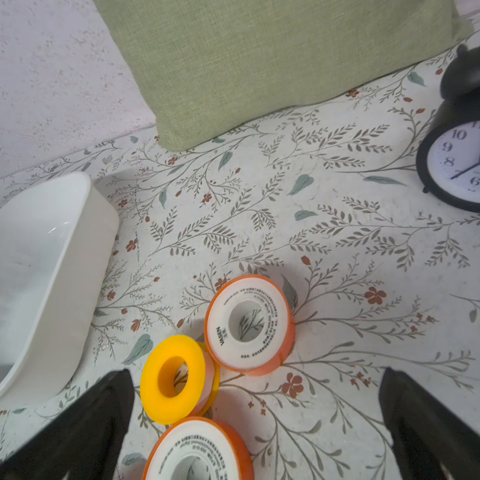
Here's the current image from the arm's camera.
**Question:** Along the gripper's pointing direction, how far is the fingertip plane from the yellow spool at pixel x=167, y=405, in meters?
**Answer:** Only counting the approach direction, the yellow spool at pixel x=167, y=405 is forward of the fingertip plane by 0.064 m.

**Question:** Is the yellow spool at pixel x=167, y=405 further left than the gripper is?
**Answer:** Yep.

